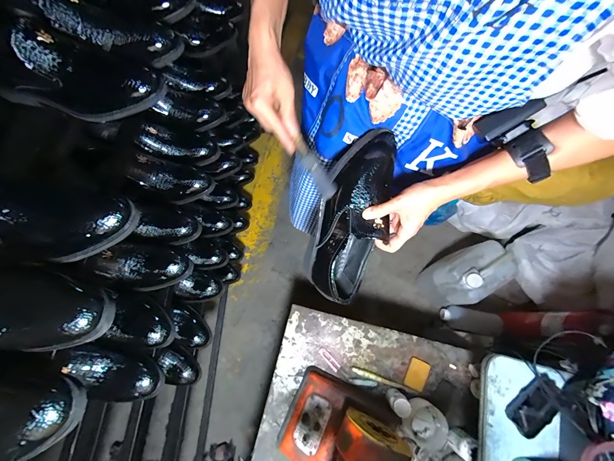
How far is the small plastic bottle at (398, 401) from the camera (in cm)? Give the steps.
Edge pixels: (388, 389), (409, 416)
Actual span: about 8.5 cm
Span in the image = sqrt((409 - 388)^2 + (416 - 389)^2) = 34 px
Focal length: about 260 px
Depth = focal length * actual span / span in the image = 260 * 8.5 / 34 = 65.0 cm
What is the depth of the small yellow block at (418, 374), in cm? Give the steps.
Edge pixels: (421, 359), (412, 389)
Actual span: about 8.1 cm
Span in the image = sqrt((421 - 412)^2 + (389 - 359)^2) = 31 px
Depth = focal length * actual span / span in the image = 260 * 8.1 / 31 = 67.9 cm
